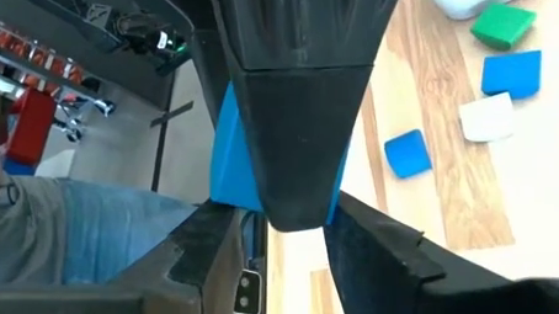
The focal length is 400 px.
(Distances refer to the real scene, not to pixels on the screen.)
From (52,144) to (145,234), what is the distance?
2.40 metres

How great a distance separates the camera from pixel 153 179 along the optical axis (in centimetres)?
224.4

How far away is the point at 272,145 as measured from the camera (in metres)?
0.08

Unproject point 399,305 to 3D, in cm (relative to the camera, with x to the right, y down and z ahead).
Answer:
(2.0, 2.5, 7.0)

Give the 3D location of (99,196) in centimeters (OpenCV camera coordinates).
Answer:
(-38.6, 8.5, 83.0)

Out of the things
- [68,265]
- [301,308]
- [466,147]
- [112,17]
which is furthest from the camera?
[68,265]

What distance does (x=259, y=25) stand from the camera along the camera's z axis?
0.225ft

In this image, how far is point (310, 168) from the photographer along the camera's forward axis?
8.6cm

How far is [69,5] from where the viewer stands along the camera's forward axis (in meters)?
0.56

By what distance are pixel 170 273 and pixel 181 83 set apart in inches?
99.54

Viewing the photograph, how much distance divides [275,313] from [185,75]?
7.367 feet

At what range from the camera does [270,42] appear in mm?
71

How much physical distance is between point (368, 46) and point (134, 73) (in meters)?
2.46

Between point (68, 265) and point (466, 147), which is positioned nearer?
point (466, 147)

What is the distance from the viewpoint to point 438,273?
0.212 ft

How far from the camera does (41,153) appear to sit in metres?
2.50

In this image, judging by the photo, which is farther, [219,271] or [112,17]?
[112,17]

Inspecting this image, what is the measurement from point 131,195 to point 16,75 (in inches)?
89.77

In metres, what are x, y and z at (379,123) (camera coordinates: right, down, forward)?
(0.098, -0.033, 0.405)

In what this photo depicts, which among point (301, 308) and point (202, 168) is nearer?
point (301, 308)

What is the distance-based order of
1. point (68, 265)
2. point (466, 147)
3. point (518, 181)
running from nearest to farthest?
point (518, 181), point (466, 147), point (68, 265)

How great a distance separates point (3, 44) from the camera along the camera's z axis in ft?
7.71

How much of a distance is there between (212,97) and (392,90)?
332 mm
